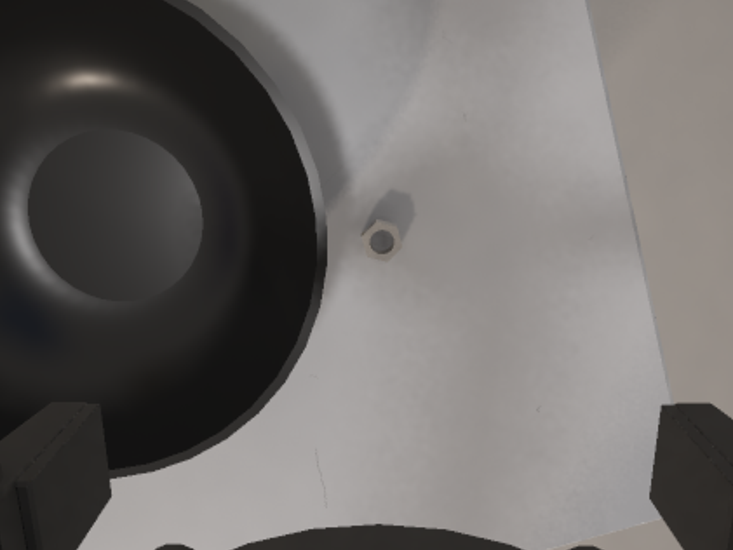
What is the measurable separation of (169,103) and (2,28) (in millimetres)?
51

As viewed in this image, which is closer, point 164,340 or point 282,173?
point 282,173

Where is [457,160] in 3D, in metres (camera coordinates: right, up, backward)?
(0.031, 0.040, -0.236)

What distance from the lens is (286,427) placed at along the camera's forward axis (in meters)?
0.26

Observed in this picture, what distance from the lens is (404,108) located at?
23.2 centimetres

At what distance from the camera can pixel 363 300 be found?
0.25m

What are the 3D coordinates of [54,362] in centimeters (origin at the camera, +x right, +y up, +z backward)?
(-10.8, -3.1, -23.5)

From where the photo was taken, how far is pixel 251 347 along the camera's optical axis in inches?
8.81

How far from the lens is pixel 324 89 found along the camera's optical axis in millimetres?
230

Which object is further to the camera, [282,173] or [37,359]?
[37,359]

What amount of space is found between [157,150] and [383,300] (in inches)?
3.70

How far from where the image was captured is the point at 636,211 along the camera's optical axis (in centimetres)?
118.1

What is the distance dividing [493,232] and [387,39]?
0.07 m

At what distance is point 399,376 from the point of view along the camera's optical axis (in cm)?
25.4

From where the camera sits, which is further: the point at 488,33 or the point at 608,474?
the point at 608,474

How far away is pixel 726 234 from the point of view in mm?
1193

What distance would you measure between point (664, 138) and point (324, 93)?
1072mm
